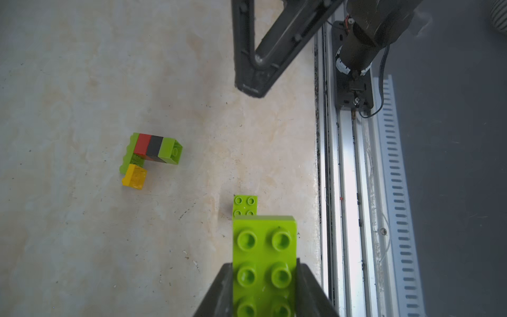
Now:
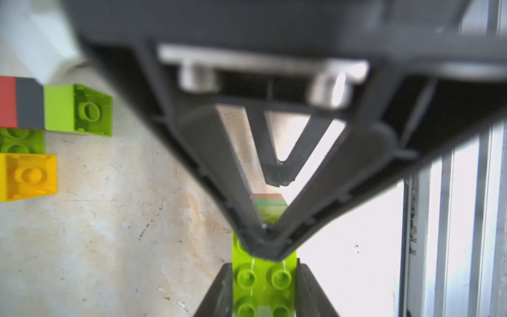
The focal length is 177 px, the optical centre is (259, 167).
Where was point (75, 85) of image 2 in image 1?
[175, 140]
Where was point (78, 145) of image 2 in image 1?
[159, 167]
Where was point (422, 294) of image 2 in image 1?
[336, 268]
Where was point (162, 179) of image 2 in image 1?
[198, 188]
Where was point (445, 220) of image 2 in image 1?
[343, 222]
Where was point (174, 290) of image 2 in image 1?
[192, 253]
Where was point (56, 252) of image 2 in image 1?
[130, 222]
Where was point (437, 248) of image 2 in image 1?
[341, 238]
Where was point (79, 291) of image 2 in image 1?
[135, 249]
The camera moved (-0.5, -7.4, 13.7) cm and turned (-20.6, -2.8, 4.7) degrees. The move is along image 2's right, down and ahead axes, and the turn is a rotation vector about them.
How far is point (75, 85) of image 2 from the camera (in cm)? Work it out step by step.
In image 1: (175, 140)
Lens distortion: small
Without the rotation = (175, 140) rotated by (20.6, 2.8, -4.7) degrees = (171, 77)
Shift in x = 171 - 75 = 96 px
Pixels from centre = 171 - 259 = -88 px
Depth = (focal length * move right - pixels from centre * move ahead) / shift = (177 * (-0.5) - (-88) * 13.7) / 96 = (-88.5 - (-1205.6)) / 96 = 1117.1 / 96 = 11.6 cm
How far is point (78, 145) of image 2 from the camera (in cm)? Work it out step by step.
In image 1: (159, 167)
Lens distortion: small
Without the rotation = (159, 167) rotated by (20.6, 2.8, -4.7) degrees = (162, 110)
Shift in x = 162 - 78 = 84 px
Pixels from centre = 162 - 259 = -97 px
Depth = (focal length * move right - pixels from centre * move ahead) / shift = (177 * (-0.5) - (-97) * 13.7) / 84 = (-88.5 - (-1328.9)) / 84 = 1240.4 / 84 = 14.8 cm
